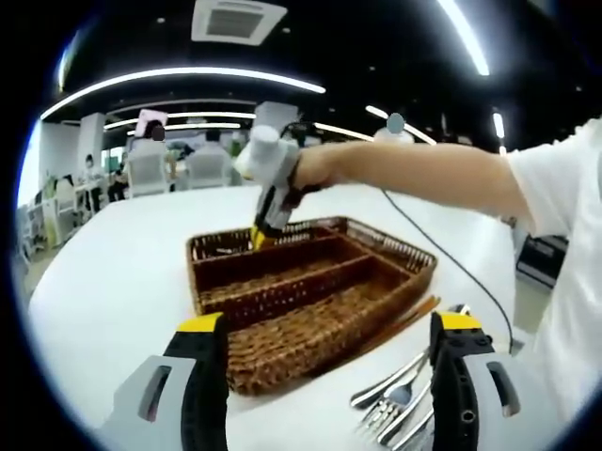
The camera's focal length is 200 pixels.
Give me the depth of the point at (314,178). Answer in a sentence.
The distance between the lens and the point at (314,178) is 26.3 cm.
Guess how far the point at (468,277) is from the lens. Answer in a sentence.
In camera coordinates, the point at (468,277) has a depth of 33.0 cm.
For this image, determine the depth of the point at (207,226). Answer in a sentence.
In this image, the depth of the point at (207,226) is roughly 44.5 cm.
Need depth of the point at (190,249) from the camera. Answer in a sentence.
As far as I can tell, the point at (190,249) is 24.0 cm from the camera.
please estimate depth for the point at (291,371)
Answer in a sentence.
The point at (291,371) lies at roughly 13.4 cm from the camera.
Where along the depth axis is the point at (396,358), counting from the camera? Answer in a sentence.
The point at (396,358) appears at a camera distance of 17.0 cm.
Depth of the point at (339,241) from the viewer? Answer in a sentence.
In this image, the depth of the point at (339,241) is roughly 35.7 cm.
